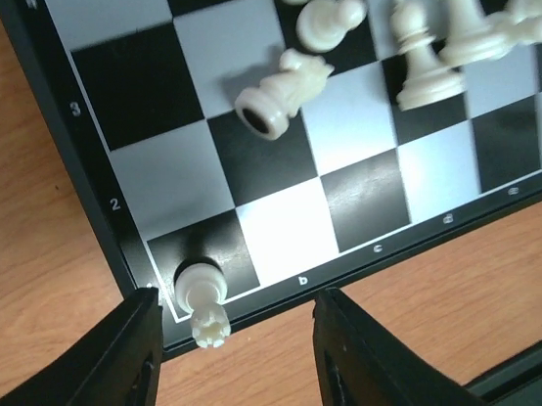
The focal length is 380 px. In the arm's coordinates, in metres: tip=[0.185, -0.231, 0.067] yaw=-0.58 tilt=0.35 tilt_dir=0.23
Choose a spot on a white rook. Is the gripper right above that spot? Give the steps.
White rook: at (201, 297)
Going straight down, the gripper lands at: (211, 253)
Error right in the picture: about -0.006 m
Error up in the picture: about -0.010 m
Picture right, in the arm's axes = (cos(yaw), sin(yaw)) = (cos(-0.58), sin(-0.58)) = (0.836, -0.548)
Picture up, in the arm's axes = (-sin(yaw), cos(yaw)) = (0.548, 0.836)
Move = error right * picture right + error up * picture up = -0.006 * (0.836, -0.548) + (-0.010) * (0.548, 0.836) = (-0.010, -0.005) m
Goal = tip + move = (0.185, -0.231) + (-0.010, -0.005) = (0.175, -0.236) m
Distance to move = sqrt((-0.010)^2 + (-0.005)^2) = 0.011 m
Lined up (within 0.02 m)? 0.011 < 0.02, so yes
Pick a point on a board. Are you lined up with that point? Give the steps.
Board: at (169, 181)
Going straight down, the gripper lands at: (211, 253)
Error right in the picture: about -0.013 m
Error up in the picture: about 0.026 m
Picture right, in the arm's axes = (cos(yaw), sin(yaw)) = (cos(-0.58), sin(-0.58)) = (0.836, -0.548)
Picture up, in the arm's axes = (-sin(yaw), cos(yaw)) = (0.548, 0.836)
Move = error right * picture right + error up * picture up = -0.013 * (0.836, -0.548) + 0.026 * (0.548, 0.836) = (0.003, 0.029) m
Goal = tip + move = (0.185, -0.231) + (0.003, 0.029) = (0.188, -0.202) m
Distance to move = sqrt(0.003^2 + 0.029^2) = 0.029 m
Lined up (within 0.02 m)? 0.029 >= 0.02, so no
